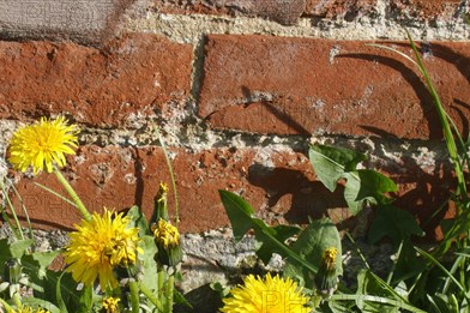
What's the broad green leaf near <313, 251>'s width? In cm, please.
approximately 2.9 cm
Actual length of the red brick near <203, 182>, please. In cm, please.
approximately 23.3 cm
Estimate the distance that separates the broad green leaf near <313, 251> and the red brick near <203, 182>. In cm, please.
approximately 7.0 cm
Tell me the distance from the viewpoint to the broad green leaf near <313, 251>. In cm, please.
approximately 58.8 cm
